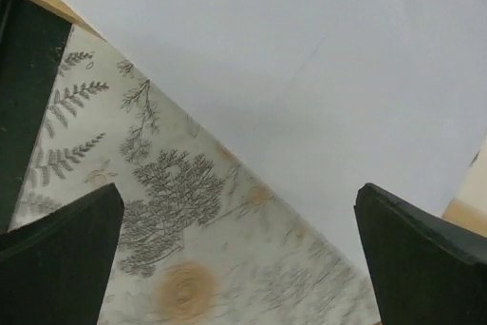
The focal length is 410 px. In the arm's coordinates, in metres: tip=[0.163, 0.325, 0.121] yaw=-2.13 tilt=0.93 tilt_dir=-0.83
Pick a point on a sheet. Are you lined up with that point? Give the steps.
Sheet: at (341, 28)
Where the gripper would land if lowered vertically: (177, 173)
Gap right in the picture ≈ 0.121 m
Gap up in the picture ≈ 0.103 m
Picture right, in the arm's axes = (cos(yaw), sin(yaw)) = (cos(-2.13), sin(-2.13)) = (-0.531, -0.848)
Picture up, in the arm's axes = (-sin(yaw), cos(yaw)) = (0.848, -0.531)
Move = gap right × picture right + gap up × picture up = 0.121 × (-0.531, -0.848) + 0.103 × (0.848, -0.531) = (0.023, -0.157) m
New position = tip + move = (0.163, 0.325) + (0.023, -0.157) = (0.186, 0.168) m
Length of the move = √(0.023² + (-0.157)²) = 0.159 m
Lined up (within 0.02 m)? 0.159 ≥ 0.02, so no
